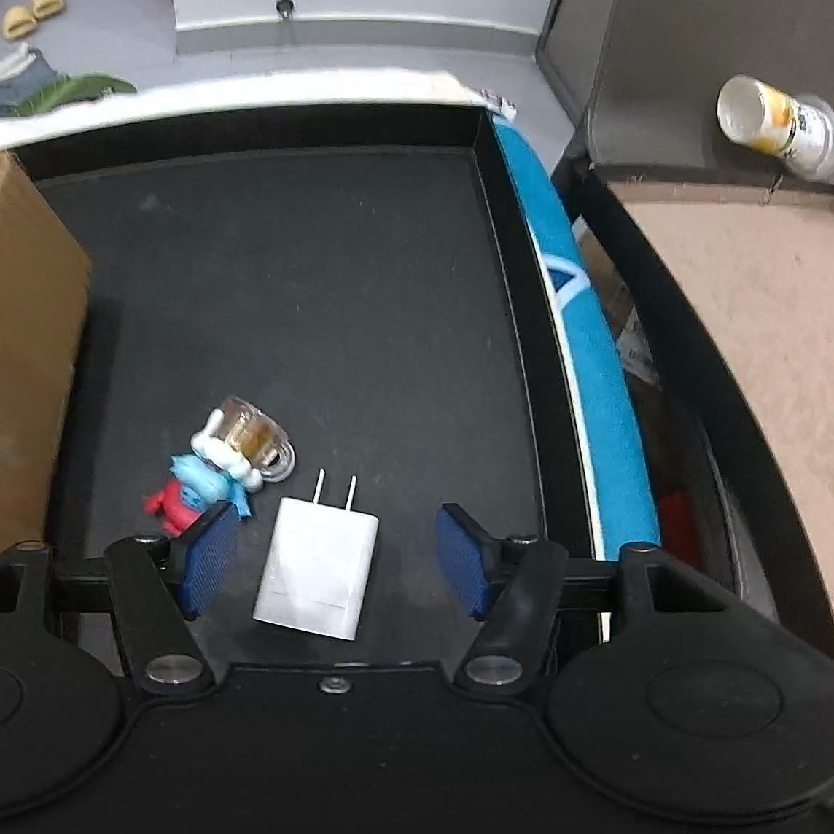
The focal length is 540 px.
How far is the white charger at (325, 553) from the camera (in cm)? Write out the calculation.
Actual size ~ 3.8 cm
Endpoints: (270, 541), (371, 563)
Size in pixels = sqrt((371 - 270)**2 + (563 - 541)**2) = 103 px
Depth = focal length * actual size / size in pixels = 540 * 3.8 / 103 = 19.9 cm
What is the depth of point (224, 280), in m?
0.262
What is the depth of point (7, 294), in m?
0.171
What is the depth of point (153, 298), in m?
0.259
